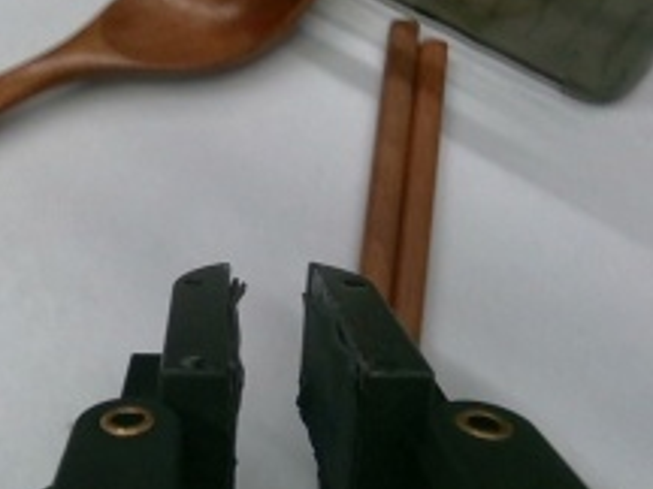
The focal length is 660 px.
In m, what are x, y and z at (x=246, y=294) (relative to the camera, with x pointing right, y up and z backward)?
(-0.018, -0.011, -0.142)

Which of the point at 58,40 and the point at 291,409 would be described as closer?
the point at 291,409

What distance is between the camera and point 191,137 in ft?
0.525

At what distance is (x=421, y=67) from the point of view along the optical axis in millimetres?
180

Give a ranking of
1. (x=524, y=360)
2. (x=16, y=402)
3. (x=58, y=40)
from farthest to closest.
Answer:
(x=58, y=40)
(x=524, y=360)
(x=16, y=402)

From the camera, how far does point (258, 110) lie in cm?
16.7

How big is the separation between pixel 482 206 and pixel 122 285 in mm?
86

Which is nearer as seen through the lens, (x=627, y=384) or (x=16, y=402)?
(x=16, y=402)

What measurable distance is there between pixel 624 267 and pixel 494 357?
0.134 feet

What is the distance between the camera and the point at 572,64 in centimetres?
17.8

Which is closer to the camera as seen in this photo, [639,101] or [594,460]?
[594,460]

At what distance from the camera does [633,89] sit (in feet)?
0.619

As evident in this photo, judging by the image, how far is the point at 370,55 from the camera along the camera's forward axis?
180mm

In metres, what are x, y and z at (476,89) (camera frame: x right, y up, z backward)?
(0.038, 0.040, -0.182)

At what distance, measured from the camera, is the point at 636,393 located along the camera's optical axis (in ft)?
0.481

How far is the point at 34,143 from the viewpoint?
0.154 meters

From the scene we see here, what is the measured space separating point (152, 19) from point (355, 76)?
0.177 ft

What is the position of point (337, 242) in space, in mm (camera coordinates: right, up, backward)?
(2, 0, -151)

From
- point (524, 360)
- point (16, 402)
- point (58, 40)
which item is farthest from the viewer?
point (58, 40)

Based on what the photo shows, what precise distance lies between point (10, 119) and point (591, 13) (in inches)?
5.54

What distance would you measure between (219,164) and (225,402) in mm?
99

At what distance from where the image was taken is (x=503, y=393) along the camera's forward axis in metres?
0.141

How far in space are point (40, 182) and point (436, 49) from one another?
10.8 cm
